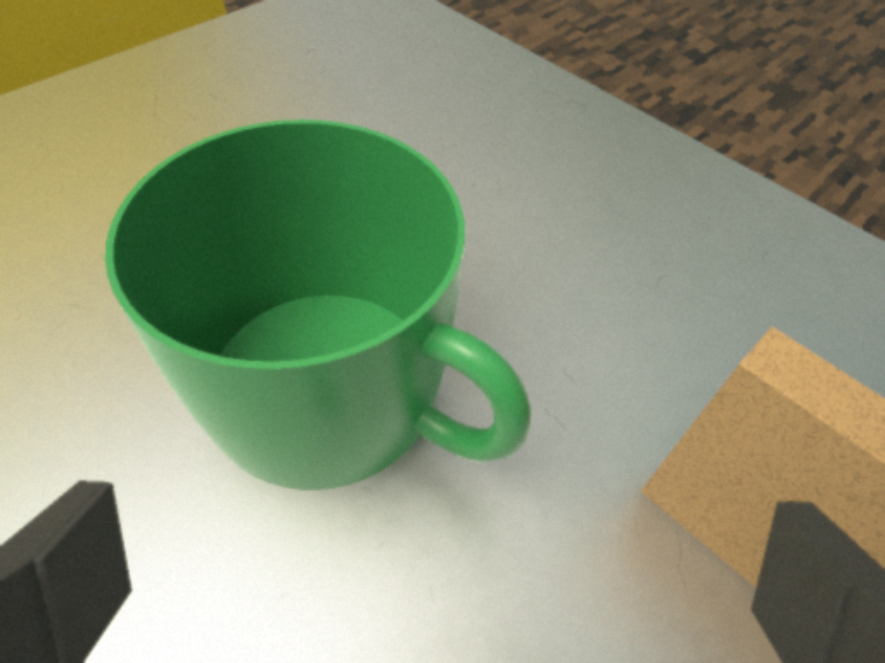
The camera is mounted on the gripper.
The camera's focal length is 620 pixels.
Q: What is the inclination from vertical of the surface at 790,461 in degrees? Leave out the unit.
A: 0
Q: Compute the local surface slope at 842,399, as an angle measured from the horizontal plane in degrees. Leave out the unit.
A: 0
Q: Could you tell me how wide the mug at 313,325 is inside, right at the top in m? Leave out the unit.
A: 0.09
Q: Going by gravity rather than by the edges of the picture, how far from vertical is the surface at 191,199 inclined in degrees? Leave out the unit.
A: 1
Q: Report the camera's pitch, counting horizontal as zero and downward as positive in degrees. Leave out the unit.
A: 53
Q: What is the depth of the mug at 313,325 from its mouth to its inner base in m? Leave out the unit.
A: 0.08
